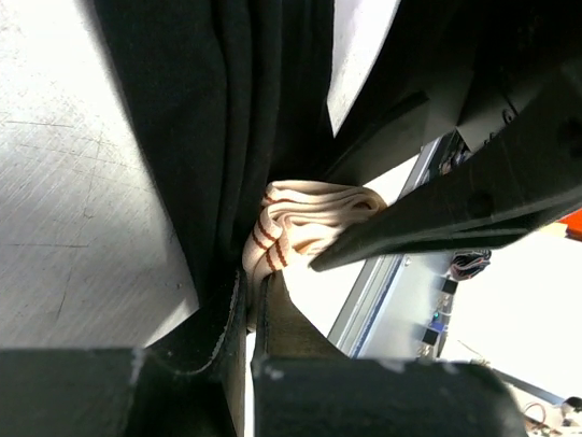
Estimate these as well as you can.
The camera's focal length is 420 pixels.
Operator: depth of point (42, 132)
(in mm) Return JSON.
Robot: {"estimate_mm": 87}
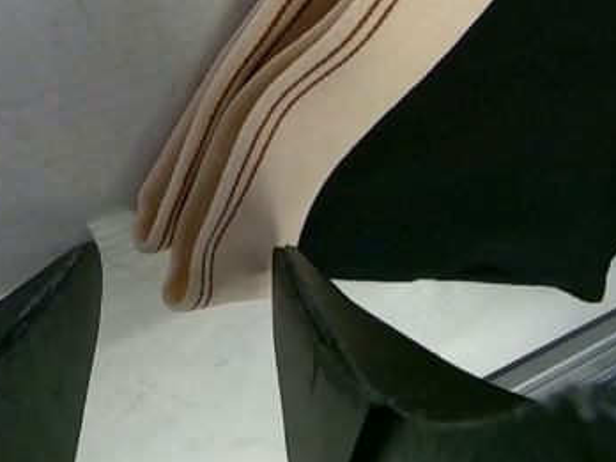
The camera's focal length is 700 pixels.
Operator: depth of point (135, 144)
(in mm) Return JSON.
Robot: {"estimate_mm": 133}
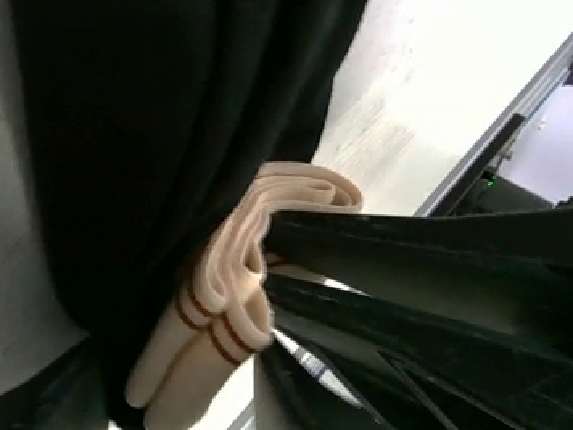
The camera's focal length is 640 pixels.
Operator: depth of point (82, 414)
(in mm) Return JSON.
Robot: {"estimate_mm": 107}
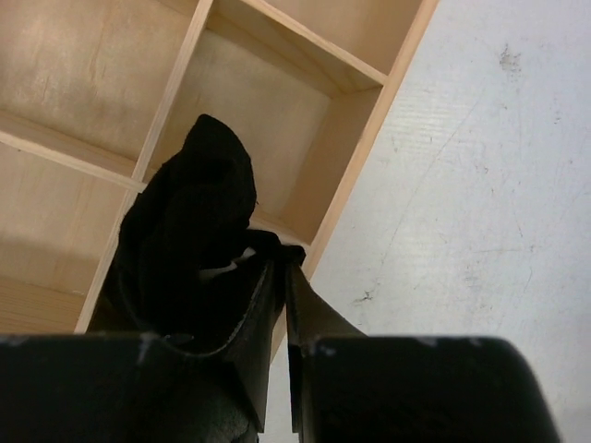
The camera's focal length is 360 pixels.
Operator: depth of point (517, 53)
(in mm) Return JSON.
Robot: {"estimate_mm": 223}
